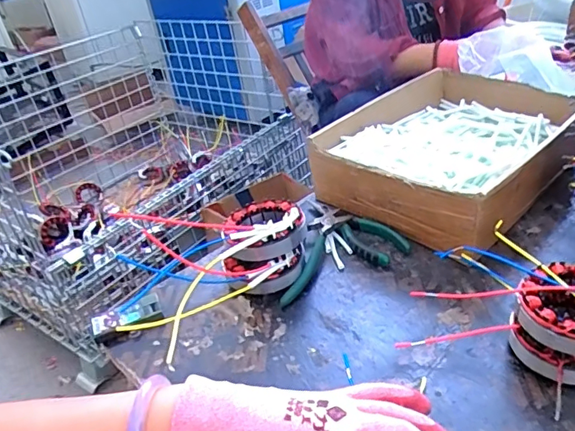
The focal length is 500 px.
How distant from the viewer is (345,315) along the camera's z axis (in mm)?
485

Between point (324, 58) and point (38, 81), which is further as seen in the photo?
point (38, 81)

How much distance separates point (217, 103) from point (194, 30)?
22.9 centimetres

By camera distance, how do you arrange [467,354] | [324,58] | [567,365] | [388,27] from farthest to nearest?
[324,58] → [388,27] → [467,354] → [567,365]

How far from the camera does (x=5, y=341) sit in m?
1.424

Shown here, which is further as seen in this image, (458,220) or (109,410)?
(458,220)

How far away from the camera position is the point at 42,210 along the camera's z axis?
4.775 ft

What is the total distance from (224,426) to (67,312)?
91.0 cm

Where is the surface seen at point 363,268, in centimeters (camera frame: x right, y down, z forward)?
(8.3, 5.8, 53.8)

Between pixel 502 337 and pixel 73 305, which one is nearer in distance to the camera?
pixel 502 337

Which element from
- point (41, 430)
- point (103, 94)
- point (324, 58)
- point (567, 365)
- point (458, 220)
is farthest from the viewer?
point (103, 94)

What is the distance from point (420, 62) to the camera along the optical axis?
0.957 m

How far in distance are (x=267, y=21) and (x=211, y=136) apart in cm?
53.7

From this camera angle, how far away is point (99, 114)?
1.755 m

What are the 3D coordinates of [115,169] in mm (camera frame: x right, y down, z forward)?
(-571, -153, 1710)

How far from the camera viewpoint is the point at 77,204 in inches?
63.39

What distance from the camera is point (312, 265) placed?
0.545 m

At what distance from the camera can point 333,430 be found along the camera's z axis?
1.003 ft

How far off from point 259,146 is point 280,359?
100.1cm

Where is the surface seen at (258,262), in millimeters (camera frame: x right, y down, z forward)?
(-28, 47, 500)

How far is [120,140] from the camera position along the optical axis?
6.972 feet

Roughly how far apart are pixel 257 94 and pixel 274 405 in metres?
1.236

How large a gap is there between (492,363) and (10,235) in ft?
3.452
